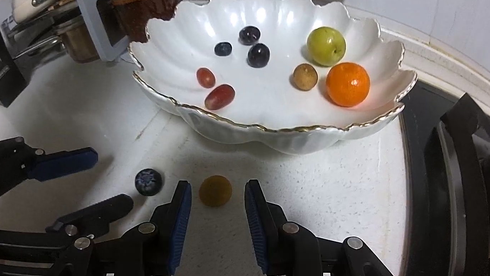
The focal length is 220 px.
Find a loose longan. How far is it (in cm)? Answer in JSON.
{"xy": [215, 191], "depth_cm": 14.5}
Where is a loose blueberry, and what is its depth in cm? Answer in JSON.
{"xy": [149, 182], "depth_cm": 15.6}
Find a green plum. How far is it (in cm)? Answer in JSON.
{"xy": [325, 46], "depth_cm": 21.5}
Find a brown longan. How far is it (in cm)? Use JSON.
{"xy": [304, 76], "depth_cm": 20.0}
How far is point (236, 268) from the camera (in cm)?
12.1
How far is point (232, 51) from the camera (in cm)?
27.7
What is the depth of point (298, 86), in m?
0.209
